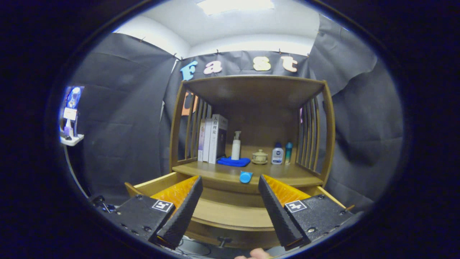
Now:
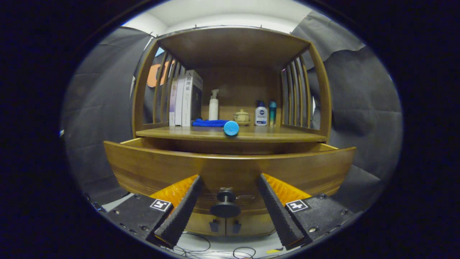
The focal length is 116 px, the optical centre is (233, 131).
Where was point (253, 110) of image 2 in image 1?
[271, 151]
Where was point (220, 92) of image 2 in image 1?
[243, 131]
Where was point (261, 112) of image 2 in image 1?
[278, 152]
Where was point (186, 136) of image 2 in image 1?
[212, 179]
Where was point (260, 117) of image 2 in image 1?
[276, 157]
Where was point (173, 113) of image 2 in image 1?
[201, 151]
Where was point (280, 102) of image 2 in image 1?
[296, 142]
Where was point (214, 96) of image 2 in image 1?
[237, 137]
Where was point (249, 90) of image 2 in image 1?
[269, 131]
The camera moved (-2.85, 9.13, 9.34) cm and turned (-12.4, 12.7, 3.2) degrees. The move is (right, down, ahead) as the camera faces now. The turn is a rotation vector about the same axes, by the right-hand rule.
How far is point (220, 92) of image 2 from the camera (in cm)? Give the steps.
In image 1: (243, 131)
Lens distortion: too large to triangulate
Estimated depth ≈ 55.5 cm
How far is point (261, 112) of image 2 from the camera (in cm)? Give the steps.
In image 1: (278, 152)
Lens distortion: too large to triangulate
Estimated depth ≈ 54.1 cm
